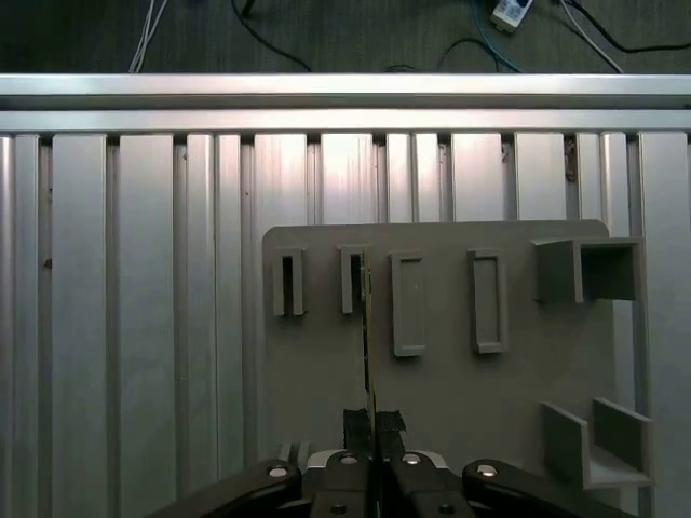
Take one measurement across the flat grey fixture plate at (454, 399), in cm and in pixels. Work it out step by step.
Physical size ~ 20.7 cm
Edge pixels: (265, 352), (612, 345)
Size in pixels = sqrt((612 - 265)**2 + (352 - 345)**2) = 347 px
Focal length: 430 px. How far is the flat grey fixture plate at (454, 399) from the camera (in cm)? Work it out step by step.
Distance from the camera = focal length * physical size / size in pixels = 430 * 20.7 / 347 = 25.7 cm
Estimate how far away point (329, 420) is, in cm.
24.7
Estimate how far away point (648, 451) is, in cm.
21.6
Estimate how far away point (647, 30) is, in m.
1.161
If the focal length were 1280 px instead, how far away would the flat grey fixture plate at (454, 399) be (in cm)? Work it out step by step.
Distance from the camera = focal length * physical size / size in pixels = 1280 * 20.7 / 347 = 76.4 cm
